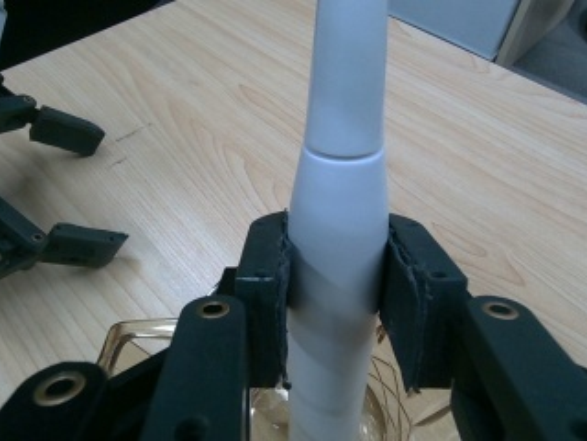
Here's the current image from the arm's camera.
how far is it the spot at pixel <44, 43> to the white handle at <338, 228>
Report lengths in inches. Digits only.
57.7
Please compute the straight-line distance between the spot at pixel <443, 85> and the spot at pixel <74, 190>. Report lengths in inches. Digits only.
11.4
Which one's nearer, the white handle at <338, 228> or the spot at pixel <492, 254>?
white handle at <338, 228>
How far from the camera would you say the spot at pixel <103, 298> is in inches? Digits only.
8.5
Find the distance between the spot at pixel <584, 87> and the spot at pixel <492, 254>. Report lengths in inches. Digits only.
53.0
